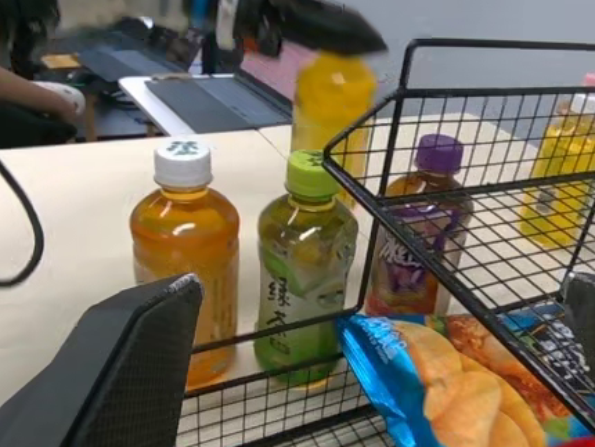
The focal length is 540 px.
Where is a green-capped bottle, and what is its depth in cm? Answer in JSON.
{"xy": [307, 231], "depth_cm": 30.1}
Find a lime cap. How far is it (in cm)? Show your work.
Position in the image: (307, 179)
Edge pixels: (312, 150), (312, 197)
Size in the image = 197 - 150 = 47 px
Real size ≈ 2.7 cm
Distance = focal length × real size / size in the image = 540 × 2.7 / 47 = 31.0 cm
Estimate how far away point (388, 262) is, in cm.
37.0
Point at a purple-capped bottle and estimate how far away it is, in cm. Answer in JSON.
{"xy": [406, 287], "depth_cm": 36.8}
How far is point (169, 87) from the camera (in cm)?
119.4
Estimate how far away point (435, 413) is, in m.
0.25
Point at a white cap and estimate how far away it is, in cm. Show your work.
Position in the image: (181, 158)
Edge pixels: (155, 163), (211, 163)
Size in the image = 211 - 155 = 56 px
Real size ≈ 2.8 cm
Distance = focal length × real size / size in the image = 540 × 2.8 / 56 = 27.0 cm
